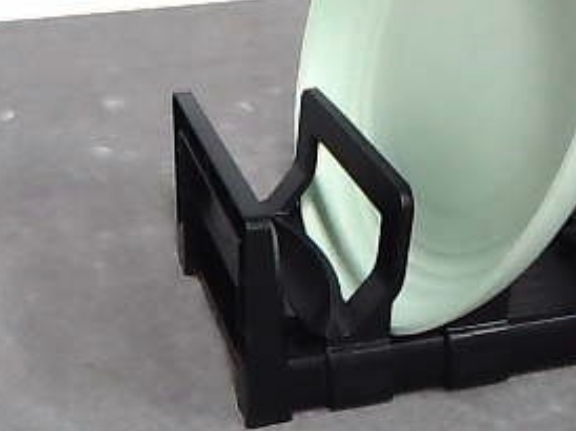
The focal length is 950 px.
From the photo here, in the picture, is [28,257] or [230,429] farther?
[28,257]

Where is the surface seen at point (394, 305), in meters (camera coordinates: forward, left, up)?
(0.329, -0.036, -0.031)

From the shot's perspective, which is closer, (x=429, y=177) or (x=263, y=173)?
(x=429, y=177)

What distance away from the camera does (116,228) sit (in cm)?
44.0

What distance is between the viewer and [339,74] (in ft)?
1.35

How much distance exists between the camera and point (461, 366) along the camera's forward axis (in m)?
0.34

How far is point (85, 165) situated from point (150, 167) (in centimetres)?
3.5

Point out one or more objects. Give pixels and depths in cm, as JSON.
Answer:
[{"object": "rack", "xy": [318, 303], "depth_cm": 34.6}, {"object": "green plate", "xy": [476, 53], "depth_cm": 35.1}]

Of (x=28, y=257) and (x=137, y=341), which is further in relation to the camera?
(x=28, y=257)

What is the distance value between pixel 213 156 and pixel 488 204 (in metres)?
0.09

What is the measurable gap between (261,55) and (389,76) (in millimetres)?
261

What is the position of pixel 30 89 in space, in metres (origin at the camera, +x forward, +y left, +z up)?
(0.595, 0.161, 0.079)

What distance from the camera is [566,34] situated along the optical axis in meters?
0.31

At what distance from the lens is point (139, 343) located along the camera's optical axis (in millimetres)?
358

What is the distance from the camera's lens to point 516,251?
10.87 inches

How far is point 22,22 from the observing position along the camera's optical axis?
0.72m

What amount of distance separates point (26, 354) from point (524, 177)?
18.8cm

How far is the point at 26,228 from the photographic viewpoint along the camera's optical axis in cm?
43.9
